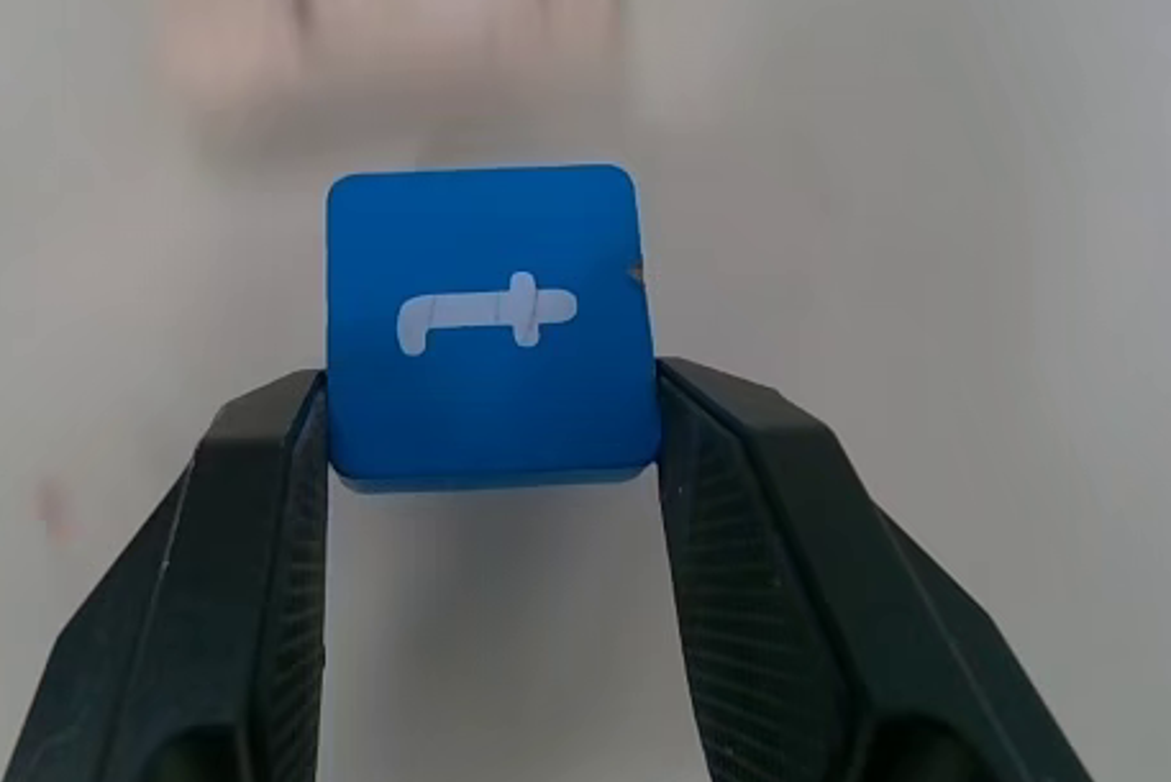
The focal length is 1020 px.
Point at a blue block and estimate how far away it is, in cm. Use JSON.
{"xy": [488, 314], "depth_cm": 9.6}
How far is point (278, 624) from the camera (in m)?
0.065
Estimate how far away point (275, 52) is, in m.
0.131
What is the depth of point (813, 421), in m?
0.077
